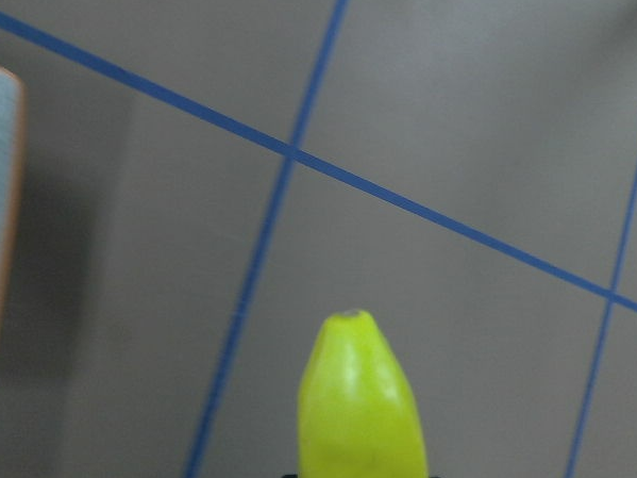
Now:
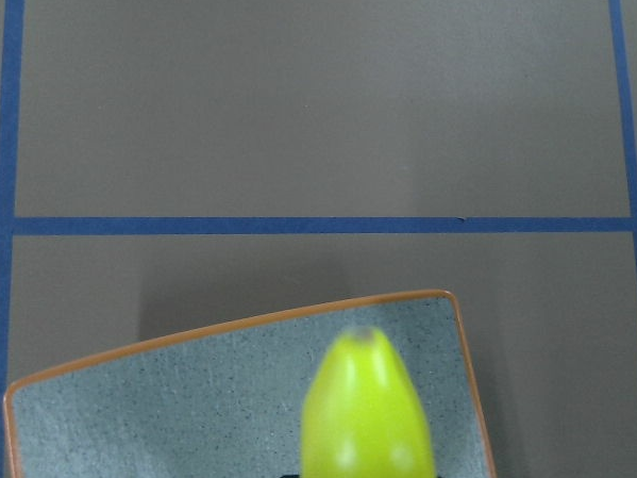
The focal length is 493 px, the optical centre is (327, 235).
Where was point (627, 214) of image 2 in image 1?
[284, 139]
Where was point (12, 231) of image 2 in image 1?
out of view
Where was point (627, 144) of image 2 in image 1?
[311, 85]
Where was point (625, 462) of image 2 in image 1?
[190, 328]
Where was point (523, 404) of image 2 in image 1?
[114, 243]
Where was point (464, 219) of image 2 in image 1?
[128, 72]
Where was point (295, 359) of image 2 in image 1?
out of view
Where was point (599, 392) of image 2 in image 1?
[191, 264]
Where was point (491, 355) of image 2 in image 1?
[102, 191]
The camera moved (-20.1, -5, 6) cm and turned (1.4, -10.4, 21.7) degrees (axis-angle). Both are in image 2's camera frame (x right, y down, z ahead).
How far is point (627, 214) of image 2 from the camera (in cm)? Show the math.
In image 1: (284, 139)
Lens distortion: small
Without the rotation = (284, 139) rotated by (-1.4, 10.4, -21.7) degrees = (342, 157)
Parallax in x = 342 − 627 = -285 px
Pixels from centre = 342 − 327 = 15 px
Depth = (focal length × move right − pixels from centre × move ahead) / parallax = (493 × (-20.1) − 15 × 6) / (-285) = (-9909.3 − 90) / (-285) = -9999.3 / (-285) = 35.1 cm
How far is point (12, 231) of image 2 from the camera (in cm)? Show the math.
In image 1: out of view, so can't triangulate
Depth ≈ 27.1 cm
